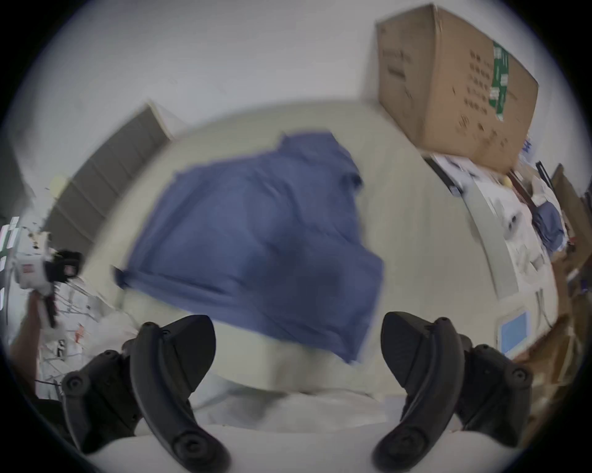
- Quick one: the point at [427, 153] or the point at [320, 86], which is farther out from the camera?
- the point at [320, 86]
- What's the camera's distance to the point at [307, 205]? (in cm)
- 35.0 cm
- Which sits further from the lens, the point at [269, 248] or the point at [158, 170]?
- the point at [158, 170]
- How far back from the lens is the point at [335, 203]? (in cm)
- 34.2 cm
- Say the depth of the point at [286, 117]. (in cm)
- 68.3 cm
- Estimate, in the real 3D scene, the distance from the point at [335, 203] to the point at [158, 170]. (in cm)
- 91.7 cm
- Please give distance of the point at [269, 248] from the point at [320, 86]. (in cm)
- 99.6 cm
